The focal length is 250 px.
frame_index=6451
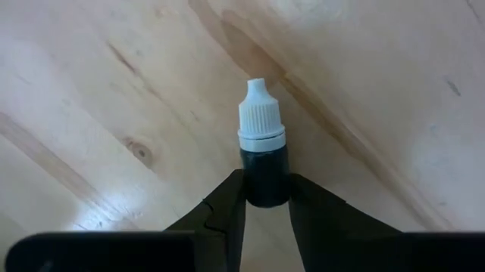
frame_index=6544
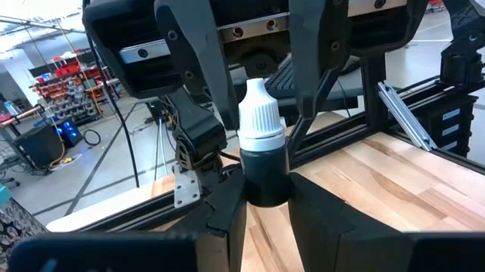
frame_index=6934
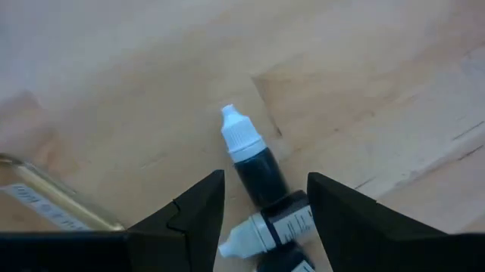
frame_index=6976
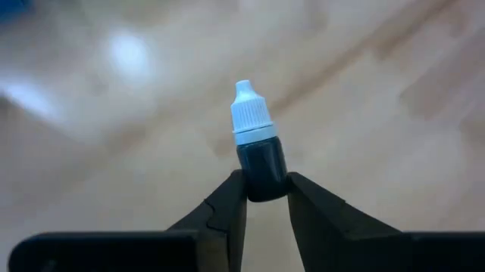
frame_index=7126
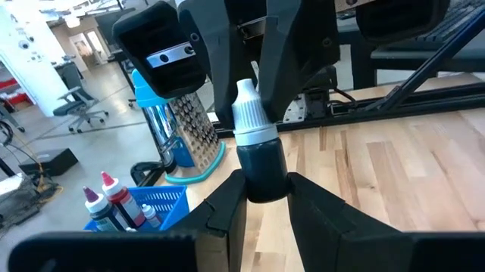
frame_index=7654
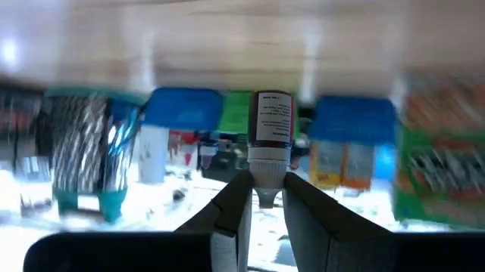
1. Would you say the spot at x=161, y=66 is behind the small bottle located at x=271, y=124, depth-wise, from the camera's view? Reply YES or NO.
YES
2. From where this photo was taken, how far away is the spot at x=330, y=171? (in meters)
around 0.354 m
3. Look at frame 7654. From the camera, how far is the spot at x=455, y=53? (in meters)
around 0.153 m
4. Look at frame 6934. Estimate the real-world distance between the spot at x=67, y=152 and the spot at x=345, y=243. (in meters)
around 0.122 m
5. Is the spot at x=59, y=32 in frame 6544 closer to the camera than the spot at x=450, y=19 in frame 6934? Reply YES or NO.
NO
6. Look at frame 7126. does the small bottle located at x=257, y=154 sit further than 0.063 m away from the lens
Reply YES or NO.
YES
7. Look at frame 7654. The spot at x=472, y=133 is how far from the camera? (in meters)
around 0.173 m
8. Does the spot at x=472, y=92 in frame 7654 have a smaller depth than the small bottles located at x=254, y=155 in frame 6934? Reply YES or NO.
NO
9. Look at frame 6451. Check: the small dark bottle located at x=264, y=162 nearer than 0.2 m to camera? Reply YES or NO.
YES
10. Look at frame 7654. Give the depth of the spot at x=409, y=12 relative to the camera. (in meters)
around 0.112 m
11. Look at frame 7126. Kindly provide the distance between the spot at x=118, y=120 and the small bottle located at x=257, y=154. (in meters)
around 4.366 m
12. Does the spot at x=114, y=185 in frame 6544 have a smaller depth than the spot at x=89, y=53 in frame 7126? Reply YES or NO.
YES
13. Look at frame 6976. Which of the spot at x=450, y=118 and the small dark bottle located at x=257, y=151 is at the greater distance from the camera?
the spot at x=450, y=118
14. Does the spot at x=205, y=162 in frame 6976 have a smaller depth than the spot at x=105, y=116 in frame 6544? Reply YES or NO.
YES
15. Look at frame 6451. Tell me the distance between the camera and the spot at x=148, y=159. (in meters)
around 0.110 m
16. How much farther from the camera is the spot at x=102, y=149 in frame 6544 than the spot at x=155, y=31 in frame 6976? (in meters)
3.436 m
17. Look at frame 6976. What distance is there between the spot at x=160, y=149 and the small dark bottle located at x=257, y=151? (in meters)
around 0.107 m
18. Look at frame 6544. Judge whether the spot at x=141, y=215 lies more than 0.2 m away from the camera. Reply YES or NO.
YES
